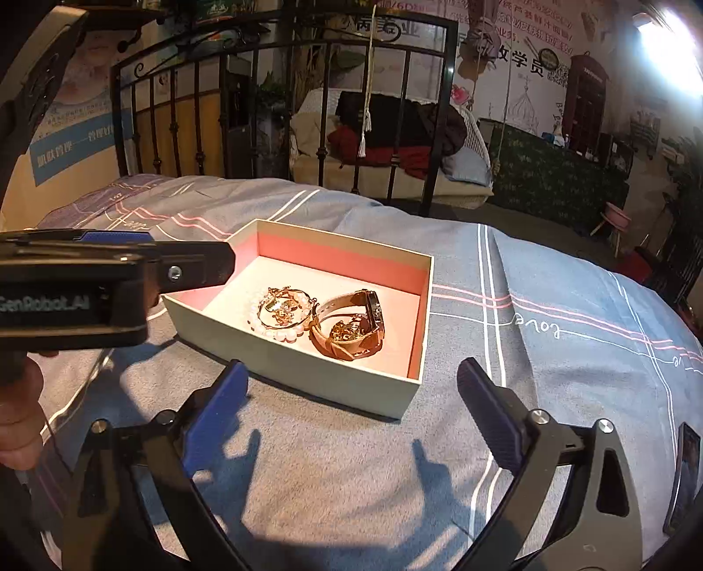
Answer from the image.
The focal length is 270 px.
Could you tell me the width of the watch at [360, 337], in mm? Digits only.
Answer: 55
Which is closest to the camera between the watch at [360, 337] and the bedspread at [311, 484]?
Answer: bedspread
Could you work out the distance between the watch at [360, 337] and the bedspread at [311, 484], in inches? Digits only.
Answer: 4.4
